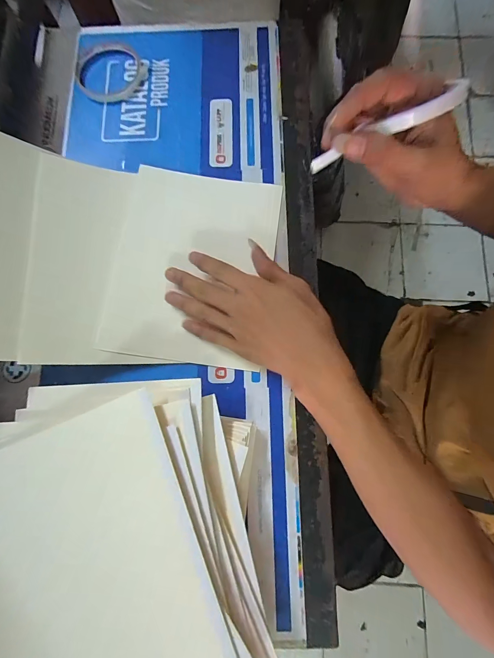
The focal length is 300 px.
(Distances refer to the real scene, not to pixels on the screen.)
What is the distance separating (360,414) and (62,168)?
0.38 m

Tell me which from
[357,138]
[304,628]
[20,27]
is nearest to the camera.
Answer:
[357,138]

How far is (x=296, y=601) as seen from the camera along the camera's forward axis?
0.27 m

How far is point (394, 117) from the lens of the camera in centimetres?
21.4

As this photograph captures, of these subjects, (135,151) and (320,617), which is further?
(135,151)

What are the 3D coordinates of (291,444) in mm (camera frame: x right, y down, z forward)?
(43, 112, 288)

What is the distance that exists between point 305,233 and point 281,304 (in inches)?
4.77

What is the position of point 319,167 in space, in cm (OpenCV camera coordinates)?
(5.8, -13.0, 24.1)

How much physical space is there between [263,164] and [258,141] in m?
0.03

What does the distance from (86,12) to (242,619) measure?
4.331 ft

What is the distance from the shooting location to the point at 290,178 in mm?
341

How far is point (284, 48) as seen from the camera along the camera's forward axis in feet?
1.24

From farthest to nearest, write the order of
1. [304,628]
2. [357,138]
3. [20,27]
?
1. [20,27]
2. [304,628]
3. [357,138]

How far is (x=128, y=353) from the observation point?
0.30 metres

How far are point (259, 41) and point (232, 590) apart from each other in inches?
23.26

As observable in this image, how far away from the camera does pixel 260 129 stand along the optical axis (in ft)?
1.17

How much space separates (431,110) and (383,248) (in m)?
0.99

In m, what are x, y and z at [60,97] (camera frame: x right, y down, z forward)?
(-0.235, -0.292, 0.375)

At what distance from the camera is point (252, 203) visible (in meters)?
0.34

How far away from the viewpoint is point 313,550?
0.27 metres

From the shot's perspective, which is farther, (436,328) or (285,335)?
(436,328)

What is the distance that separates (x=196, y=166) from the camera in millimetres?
345

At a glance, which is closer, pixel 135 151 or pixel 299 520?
pixel 299 520
